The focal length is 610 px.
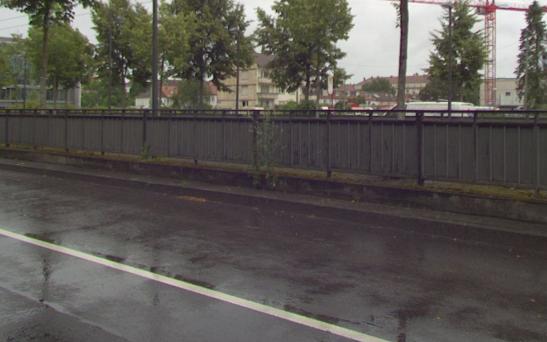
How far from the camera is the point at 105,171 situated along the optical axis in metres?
11.8

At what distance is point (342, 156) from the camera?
27.8ft

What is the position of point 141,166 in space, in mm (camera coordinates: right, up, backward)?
(-2438, 92, -11246)

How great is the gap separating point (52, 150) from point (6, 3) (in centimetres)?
362

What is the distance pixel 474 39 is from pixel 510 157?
87.0 ft

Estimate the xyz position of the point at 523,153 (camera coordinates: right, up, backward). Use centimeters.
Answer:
(278, 19, -682)

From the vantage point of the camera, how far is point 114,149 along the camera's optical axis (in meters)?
12.1

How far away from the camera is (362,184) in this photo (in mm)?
8121

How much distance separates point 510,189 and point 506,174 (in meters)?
0.28

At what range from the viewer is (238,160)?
983 cm

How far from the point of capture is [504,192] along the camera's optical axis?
23.2 feet

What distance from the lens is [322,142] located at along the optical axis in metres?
8.68

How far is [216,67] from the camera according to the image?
43.2 metres

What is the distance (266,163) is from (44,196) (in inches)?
268

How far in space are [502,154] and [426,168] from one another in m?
0.97

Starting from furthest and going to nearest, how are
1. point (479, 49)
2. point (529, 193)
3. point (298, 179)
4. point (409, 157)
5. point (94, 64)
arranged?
1. point (94, 64)
2. point (479, 49)
3. point (298, 179)
4. point (409, 157)
5. point (529, 193)

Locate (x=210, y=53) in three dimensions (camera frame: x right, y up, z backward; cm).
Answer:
(-498, 891, -4667)

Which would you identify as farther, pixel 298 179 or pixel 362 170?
pixel 298 179

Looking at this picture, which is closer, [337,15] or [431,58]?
[337,15]

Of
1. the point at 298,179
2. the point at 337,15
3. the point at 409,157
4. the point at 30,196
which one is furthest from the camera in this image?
the point at 337,15

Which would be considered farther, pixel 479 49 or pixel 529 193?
pixel 479 49

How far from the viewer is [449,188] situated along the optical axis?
294 inches

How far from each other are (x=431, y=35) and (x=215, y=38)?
52.2ft
